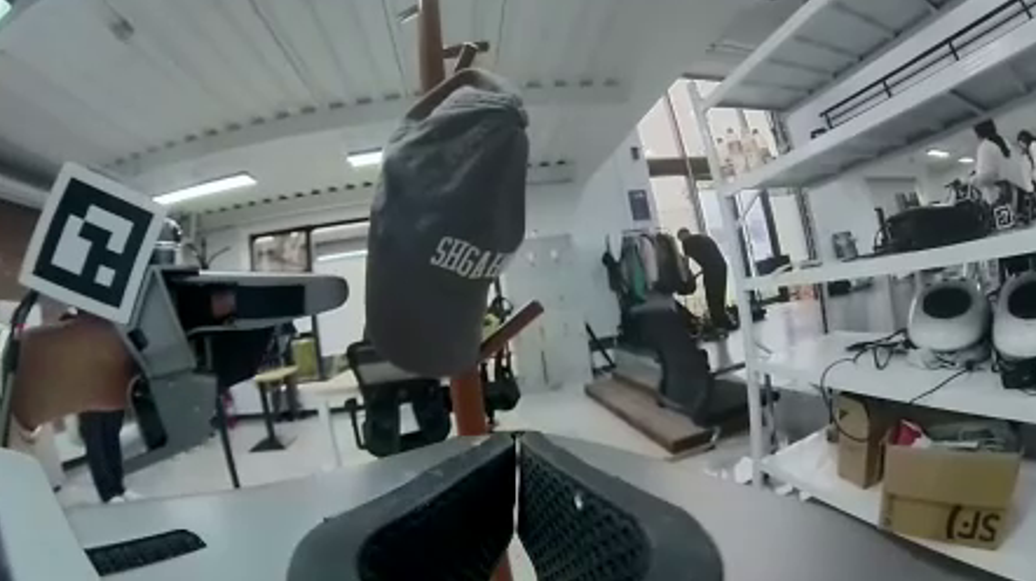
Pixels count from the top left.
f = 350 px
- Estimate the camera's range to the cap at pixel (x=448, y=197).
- 24.8 centimeters.
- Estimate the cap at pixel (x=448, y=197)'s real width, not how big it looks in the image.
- 12.0 centimeters.
